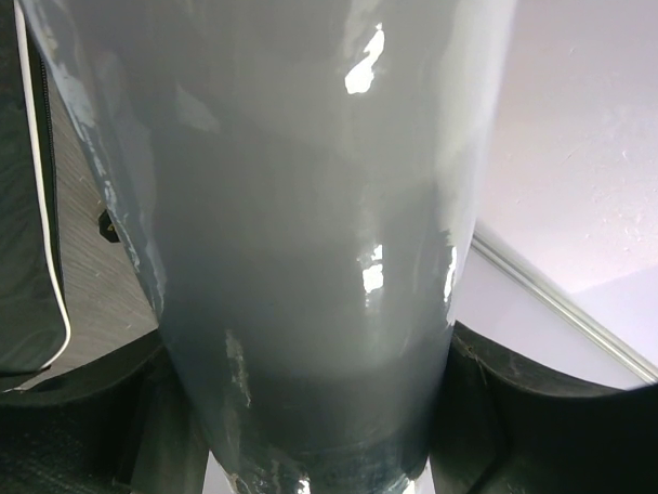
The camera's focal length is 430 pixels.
The estimated depth of the point at 159,350 from the camera is 0.093 meters.
The estimated depth of the point at 509,316 from the camera is 0.981 meters.
The estimated depth of the point at 654,118 from the camera is 0.564 meters.
The estimated depth of the point at 558,91 from the camera is 0.624 meters.
The estimated depth of the point at 29,202 from the camera is 0.236 meters.
The estimated depth of the point at 409,442 from the camera is 0.097 meters.
The picture puts the point at 22,46 at a depth of 0.178 meters.
